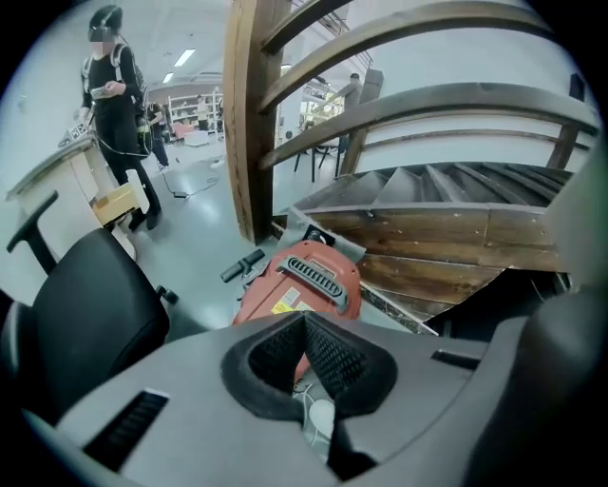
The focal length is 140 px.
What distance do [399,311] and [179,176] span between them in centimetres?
263.1

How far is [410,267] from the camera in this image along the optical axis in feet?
1.542

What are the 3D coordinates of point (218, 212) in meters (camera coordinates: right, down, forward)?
(-0.672, -0.227, 1.068)

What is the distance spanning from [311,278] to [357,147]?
181.9 centimetres

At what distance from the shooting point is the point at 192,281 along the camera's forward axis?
67.0cm

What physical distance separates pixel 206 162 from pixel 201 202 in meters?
1.249

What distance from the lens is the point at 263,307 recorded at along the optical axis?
230 millimetres

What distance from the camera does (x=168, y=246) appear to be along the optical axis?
0.781 metres

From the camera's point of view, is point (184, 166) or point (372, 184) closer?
point (372, 184)

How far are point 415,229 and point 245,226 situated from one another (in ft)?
2.675

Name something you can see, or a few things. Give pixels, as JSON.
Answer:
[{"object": "vacuum cleaner", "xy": [300, 283]}, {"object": "person", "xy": [116, 105]}, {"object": "black office chair", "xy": [81, 305]}]

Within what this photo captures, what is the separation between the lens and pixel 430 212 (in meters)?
0.345

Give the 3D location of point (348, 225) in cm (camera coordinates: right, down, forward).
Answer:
(18.8, -5.9, 56.4)

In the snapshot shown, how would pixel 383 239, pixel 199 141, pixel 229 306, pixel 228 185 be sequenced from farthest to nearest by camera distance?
pixel 199 141, pixel 228 185, pixel 229 306, pixel 383 239

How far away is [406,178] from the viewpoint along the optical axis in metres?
0.987

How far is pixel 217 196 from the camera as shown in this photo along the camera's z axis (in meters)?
1.216

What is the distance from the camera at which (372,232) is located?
0.508 metres

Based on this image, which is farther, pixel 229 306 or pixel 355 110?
pixel 229 306
